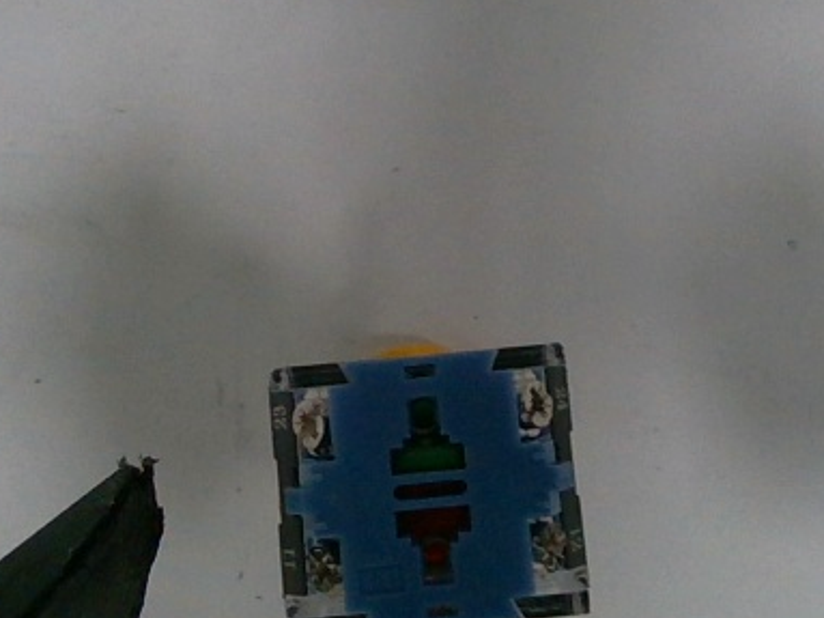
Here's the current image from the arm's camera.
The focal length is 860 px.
Q1. Quick one: lateral offset from the jaws to the blue block at column 427, row 494?
A1. 0.8 cm left

